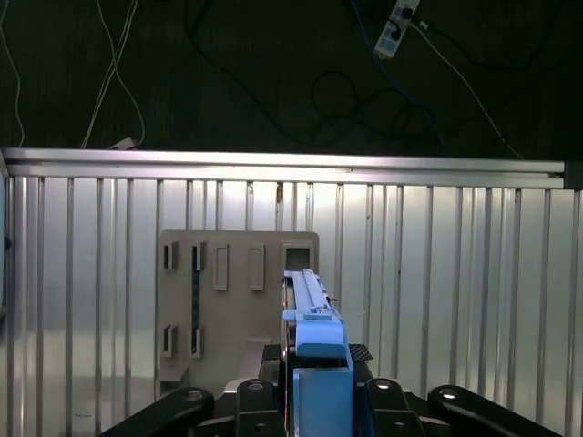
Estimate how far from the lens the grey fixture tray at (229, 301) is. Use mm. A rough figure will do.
Close to 471 mm.
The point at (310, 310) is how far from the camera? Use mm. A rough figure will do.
The depth is 163 mm.
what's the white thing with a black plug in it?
A power strip
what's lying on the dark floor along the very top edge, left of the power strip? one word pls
Cables
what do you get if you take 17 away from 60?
60 minus 17 is 43.
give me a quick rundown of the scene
Looking down at a ribbed metal work surface with a flat grey-beige fixture on it that has raised slots and tabs. A black gripper at the bottom is holding a light blue part in front of the fixture. Past the edge of the surface is a dark floor with loose cables and a power strip.
